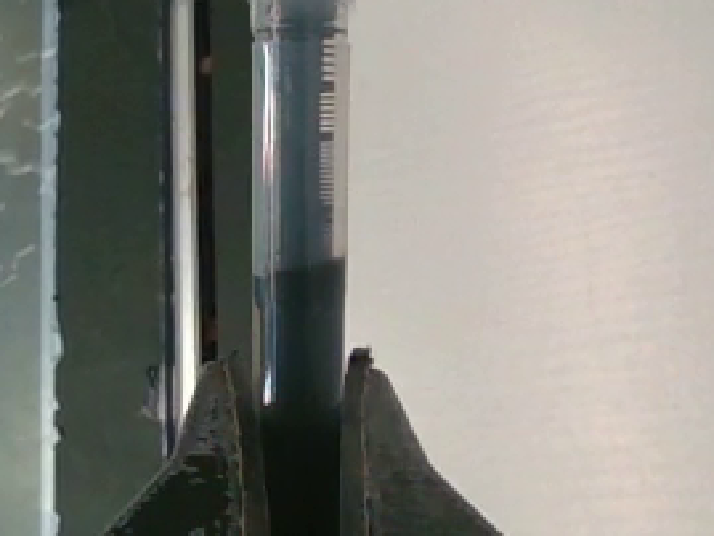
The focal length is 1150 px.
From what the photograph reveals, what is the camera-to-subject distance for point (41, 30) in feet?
1.493

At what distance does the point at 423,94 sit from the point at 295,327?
0.243 metres

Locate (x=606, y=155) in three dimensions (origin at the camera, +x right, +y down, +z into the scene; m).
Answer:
(0.067, -0.031, 0.311)

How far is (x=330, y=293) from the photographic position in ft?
0.376

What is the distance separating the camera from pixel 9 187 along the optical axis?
1.492 feet

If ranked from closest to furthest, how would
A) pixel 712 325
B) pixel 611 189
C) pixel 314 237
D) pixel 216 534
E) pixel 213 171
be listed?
pixel 216 534 < pixel 314 237 < pixel 712 325 < pixel 611 189 < pixel 213 171

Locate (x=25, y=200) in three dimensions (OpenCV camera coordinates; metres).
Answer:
(-0.131, -0.027, 0.448)

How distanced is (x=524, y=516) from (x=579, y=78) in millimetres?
121

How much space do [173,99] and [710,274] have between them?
202mm

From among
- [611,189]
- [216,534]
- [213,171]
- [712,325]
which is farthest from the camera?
[213,171]

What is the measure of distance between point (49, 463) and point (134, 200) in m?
0.103

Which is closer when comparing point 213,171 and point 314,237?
point 314,237

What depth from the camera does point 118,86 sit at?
423 mm

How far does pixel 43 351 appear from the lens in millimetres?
431

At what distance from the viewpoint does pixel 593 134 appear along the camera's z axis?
0.314 metres

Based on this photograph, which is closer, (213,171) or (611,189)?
(611,189)

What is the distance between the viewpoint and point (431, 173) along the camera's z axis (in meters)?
0.343

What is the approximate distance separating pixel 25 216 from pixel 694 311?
26.7 cm

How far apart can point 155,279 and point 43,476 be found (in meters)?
0.090

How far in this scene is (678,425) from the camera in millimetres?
291

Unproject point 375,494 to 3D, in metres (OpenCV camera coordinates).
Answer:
(0.001, 0.019, 0.099)

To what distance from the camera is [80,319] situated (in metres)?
0.419
